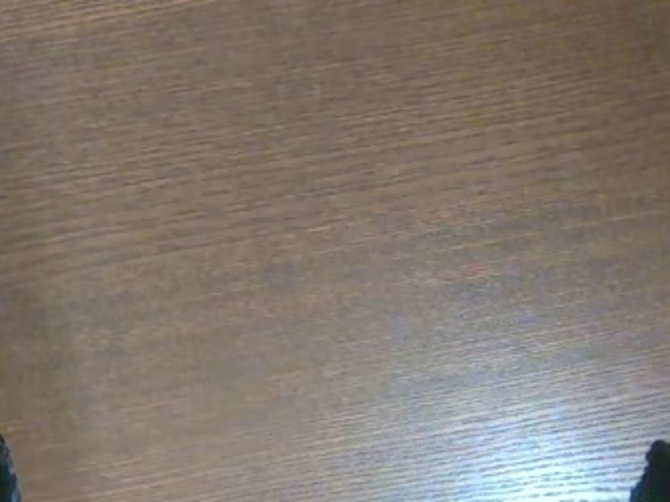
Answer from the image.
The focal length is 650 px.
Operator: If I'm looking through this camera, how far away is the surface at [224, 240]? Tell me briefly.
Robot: It's roughly 29.0 cm from the lens.
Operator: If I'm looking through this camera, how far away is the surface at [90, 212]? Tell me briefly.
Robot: It's roughly 28.6 cm from the lens.
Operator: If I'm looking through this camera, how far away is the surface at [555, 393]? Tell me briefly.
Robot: It's roughly 30.3 cm from the lens.
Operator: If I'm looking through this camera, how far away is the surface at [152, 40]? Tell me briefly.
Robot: It's roughly 28.3 cm from the lens.
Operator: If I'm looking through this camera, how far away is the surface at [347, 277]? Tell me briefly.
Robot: It's roughly 29.4 cm from the lens.
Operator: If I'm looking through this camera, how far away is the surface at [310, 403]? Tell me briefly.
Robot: It's roughly 29.7 cm from the lens.
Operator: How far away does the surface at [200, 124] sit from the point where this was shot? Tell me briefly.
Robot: About 28.6 cm from the camera.
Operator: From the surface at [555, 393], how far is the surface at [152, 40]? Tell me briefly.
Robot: Looks like 24.4 cm.
